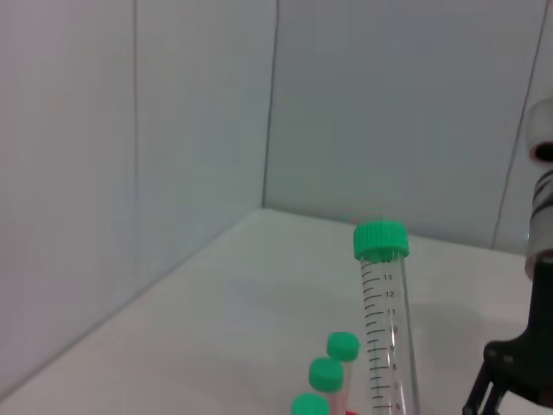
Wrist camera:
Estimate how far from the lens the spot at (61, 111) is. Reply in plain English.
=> From the lens, the spot at (61, 111) is about 42.2 centimeters away.
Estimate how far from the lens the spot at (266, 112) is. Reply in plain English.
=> From the lens, the spot at (266, 112) is about 84.1 centimeters away.
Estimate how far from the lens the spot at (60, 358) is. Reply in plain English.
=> From the lens, the spot at (60, 358) is about 48.0 centimeters away.
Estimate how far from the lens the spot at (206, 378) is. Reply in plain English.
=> From the lens, the spot at (206, 378) is about 46.9 centimeters away.
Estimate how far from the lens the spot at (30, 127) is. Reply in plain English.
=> From the lens, the spot at (30, 127) is about 39.5 centimeters away.
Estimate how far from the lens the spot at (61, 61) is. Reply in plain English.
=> From the lens, the spot at (61, 61) is about 41.1 centimeters away.
